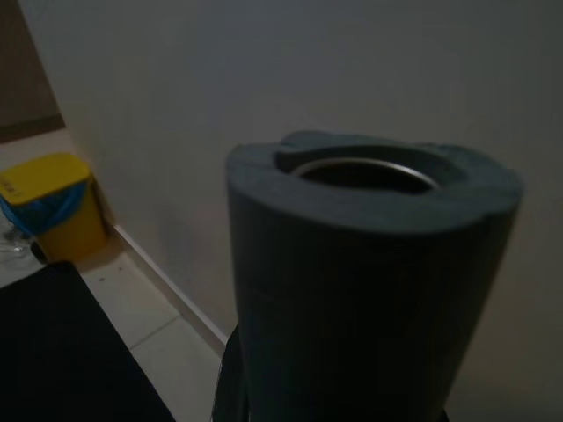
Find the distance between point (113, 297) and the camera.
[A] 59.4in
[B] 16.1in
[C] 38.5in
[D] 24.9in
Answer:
C
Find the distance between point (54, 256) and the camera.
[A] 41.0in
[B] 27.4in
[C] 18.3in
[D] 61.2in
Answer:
A
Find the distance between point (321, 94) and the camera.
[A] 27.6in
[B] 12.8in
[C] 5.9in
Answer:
B
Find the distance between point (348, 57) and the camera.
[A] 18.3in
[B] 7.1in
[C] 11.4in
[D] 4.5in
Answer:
C
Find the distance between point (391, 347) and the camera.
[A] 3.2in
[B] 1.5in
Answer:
A
